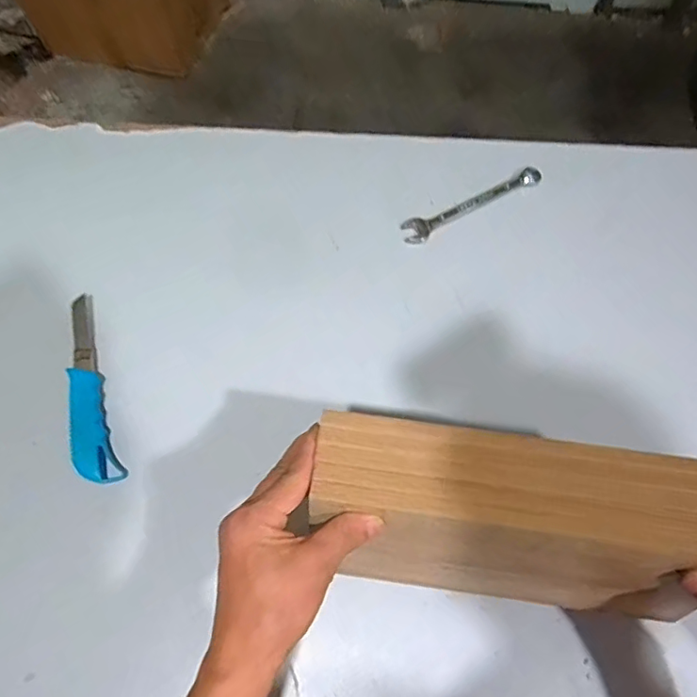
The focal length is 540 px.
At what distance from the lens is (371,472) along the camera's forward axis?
0.366 metres

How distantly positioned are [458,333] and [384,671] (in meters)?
0.338

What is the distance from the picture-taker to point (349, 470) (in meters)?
0.365

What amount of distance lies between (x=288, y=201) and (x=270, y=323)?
0.158 m

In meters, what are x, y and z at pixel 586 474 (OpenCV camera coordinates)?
(0.161, 0.085, 0.364)

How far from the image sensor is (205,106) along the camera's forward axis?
219.0cm

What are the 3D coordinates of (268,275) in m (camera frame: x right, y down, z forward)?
(-0.095, -0.088, 0.642)

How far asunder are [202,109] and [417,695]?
2252mm

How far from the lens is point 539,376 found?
591 mm

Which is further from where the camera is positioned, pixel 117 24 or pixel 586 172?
pixel 117 24

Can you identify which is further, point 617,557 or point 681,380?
point 681,380

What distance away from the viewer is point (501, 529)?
1.180 feet

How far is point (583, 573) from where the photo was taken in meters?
0.395

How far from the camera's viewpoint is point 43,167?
71.1 cm

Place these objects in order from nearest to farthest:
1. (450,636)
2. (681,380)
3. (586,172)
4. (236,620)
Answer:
(236,620), (450,636), (681,380), (586,172)

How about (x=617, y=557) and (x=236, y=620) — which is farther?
(x=617, y=557)

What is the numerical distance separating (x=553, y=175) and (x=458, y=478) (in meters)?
0.469

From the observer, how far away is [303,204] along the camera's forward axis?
65.9 centimetres

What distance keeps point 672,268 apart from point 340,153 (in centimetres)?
41.9

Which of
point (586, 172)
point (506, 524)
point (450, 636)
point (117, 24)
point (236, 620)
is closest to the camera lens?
point (236, 620)

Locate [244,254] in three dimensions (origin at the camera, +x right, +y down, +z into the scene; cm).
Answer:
(-12.7, -11.5, 65.5)

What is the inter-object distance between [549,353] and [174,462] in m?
0.418

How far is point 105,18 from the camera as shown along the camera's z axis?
77.11 inches
